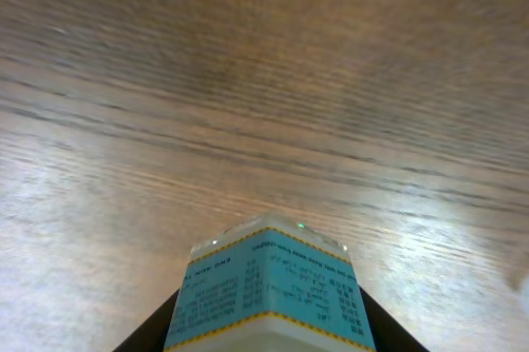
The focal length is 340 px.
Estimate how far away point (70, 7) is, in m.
0.115
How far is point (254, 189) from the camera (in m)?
0.148
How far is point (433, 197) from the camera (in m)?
0.147
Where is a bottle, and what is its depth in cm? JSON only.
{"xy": [268, 315], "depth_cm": 6.0}
